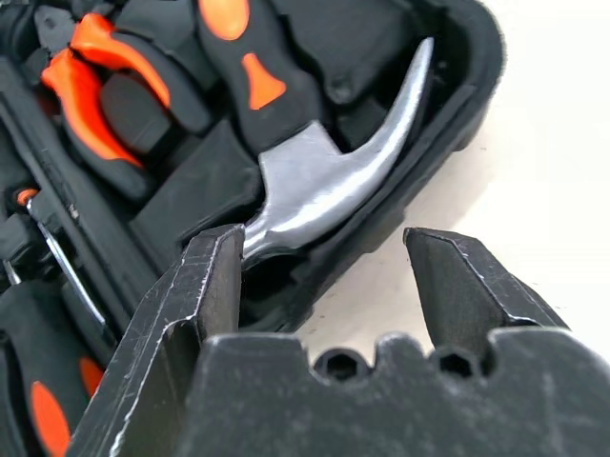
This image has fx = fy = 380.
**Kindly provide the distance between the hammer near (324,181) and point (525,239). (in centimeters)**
About 6.5 cm, straight-line.

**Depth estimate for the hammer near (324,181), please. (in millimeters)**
The depth is 114 mm.

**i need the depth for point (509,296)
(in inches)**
I'd estimate 2.6 in.

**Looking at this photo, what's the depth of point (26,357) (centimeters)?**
Its depth is about 14.5 cm.

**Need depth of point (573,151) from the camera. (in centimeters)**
Its depth is about 12.1 cm.

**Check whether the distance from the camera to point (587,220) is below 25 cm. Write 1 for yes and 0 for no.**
1

